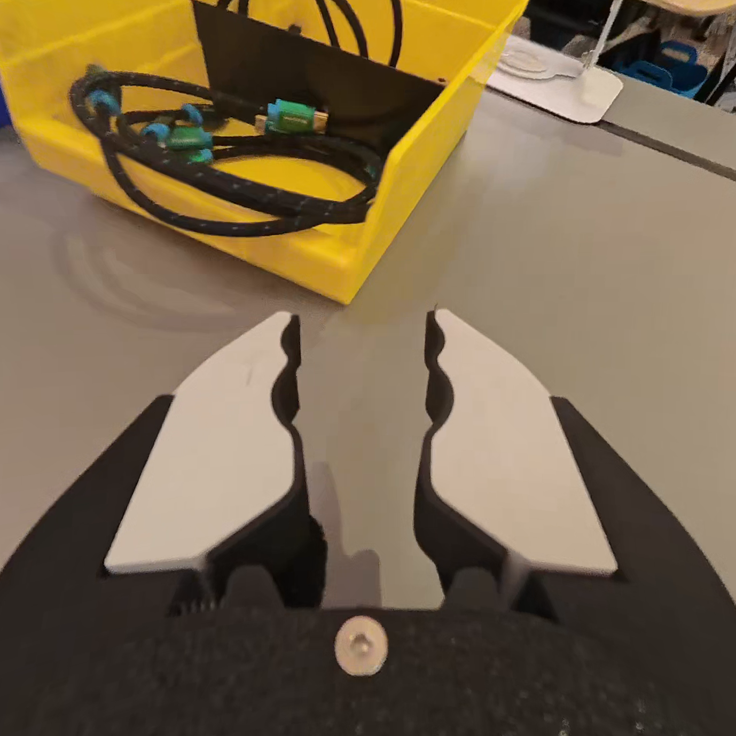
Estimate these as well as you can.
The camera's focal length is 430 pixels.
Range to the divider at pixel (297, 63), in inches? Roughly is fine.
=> The camera is 11in from the divider at pixel (297, 63).
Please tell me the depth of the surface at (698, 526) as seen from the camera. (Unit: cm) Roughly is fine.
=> Maybe 21cm.
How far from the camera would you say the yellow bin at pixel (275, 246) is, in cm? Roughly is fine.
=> Depth: 21cm.
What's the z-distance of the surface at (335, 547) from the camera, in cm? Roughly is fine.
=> About 18cm from the camera.
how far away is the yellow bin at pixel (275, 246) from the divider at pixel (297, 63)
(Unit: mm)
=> The distance is about 166mm.
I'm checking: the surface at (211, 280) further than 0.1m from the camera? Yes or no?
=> yes
